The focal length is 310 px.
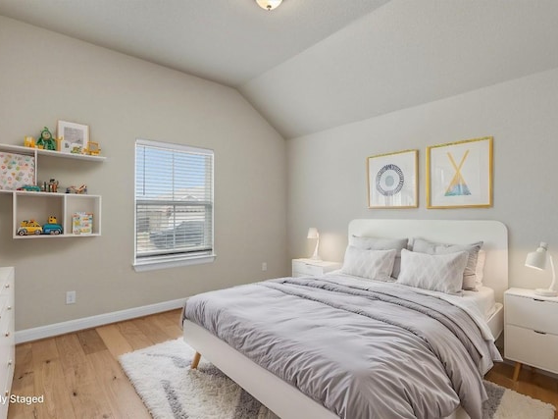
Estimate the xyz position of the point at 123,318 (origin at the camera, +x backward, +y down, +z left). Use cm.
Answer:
(-331, 117, 168)

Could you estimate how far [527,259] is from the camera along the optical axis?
2.43 meters

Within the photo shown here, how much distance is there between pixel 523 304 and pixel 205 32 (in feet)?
11.4

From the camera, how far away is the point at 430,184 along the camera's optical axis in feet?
10.8

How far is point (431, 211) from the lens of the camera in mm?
3309

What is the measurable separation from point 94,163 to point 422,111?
343 centimetres

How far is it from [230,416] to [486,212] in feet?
8.85

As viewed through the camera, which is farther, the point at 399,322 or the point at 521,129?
the point at 521,129

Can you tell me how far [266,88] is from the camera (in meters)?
4.06

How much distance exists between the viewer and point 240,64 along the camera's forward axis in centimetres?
359

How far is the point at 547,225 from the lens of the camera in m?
2.58

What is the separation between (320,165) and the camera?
4.38 metres

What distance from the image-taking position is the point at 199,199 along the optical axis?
400cm

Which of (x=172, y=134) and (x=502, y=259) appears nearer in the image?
(x=502, y=259)

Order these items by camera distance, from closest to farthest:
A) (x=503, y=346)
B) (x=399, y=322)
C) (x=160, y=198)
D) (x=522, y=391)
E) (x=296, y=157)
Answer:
(x=399, y=322)
(x=522, y=391)
(x=503, y=346)
(x=160, y=198)
(x=296, y=157)

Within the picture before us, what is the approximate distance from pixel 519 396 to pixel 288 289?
164 cm

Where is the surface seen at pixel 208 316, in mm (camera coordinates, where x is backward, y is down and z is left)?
(-2126, 730, 485)

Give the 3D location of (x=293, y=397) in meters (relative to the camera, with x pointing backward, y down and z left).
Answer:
(-1.48, 0.89, -0.07)

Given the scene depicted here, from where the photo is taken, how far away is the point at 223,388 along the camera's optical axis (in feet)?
6.84

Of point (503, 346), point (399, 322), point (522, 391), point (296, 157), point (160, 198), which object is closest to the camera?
point (399, 322)

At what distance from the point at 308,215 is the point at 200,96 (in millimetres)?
2162

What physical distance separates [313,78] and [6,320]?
345 centimetres
